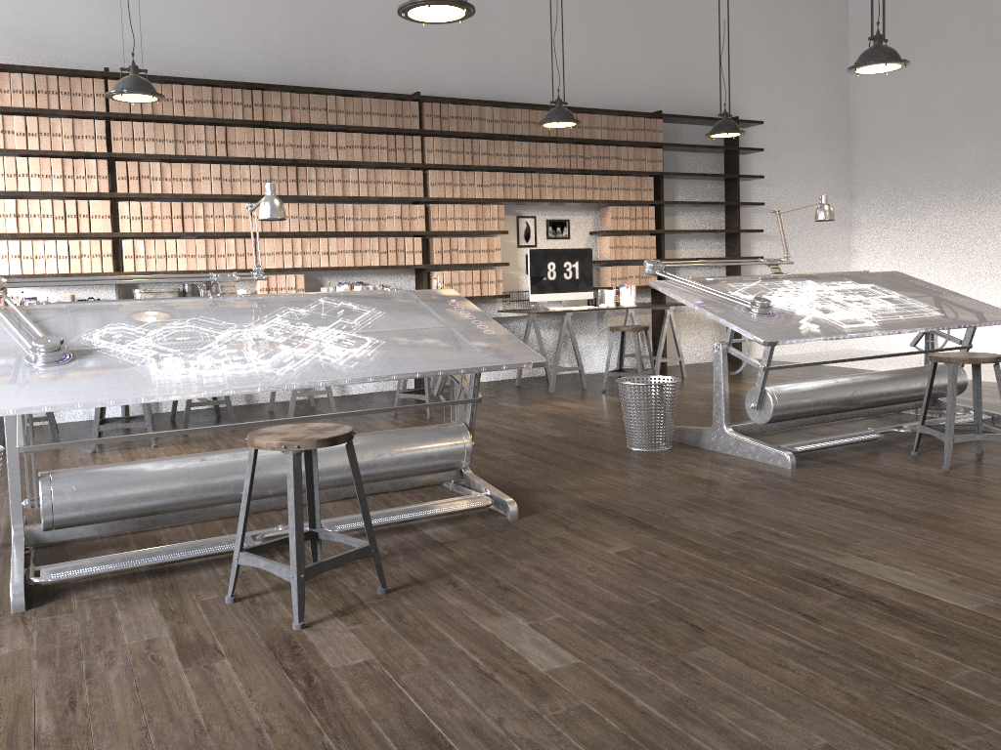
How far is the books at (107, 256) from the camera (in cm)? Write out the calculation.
Edges: (106, 239), (108, 272)
Real size ≈ 23.2 cm
Apparent size = sqrt((108 - 106)^2 + (272 - 239)^2) = 33 px
Focal length ≈ 870 px
Distance from the camera = focal length * real size / apparent size = 870 * 23.2 / 33 = 611.6 cm
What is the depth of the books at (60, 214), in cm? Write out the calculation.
Edges: (58, 200), (60, 232)
Real size ≈ 22.4 cm
Apparent size = sqrt((60 - 58)^2 + (232 - 200)^2) = 32 px
Distance from the camera = focal length * real size / apparent size = 870 * 22.4 / 32 = 609.0 cm
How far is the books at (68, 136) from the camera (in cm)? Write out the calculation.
Edges: (67, 118), (68, 151)
Real size ≈ 22.5 cm
Apparent size = sqrt((68 - 67)^2 + (151 - 118)^2) = 33 px
Distance from the camera = focal length * real size / apparent size = 870 * 22.5 / 33 = 593.2 cm
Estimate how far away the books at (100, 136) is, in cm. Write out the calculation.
Edges: (99, 120), (101, 152)
Real size ≈ 22.3 cm
Apparent size = sqrt((101 - 99)^2 + (152 - 120)^2) = 32 px
Distance from the camera = focal length * real size / apparent size = 870 * 22.3 / 32 = 606.3 cm
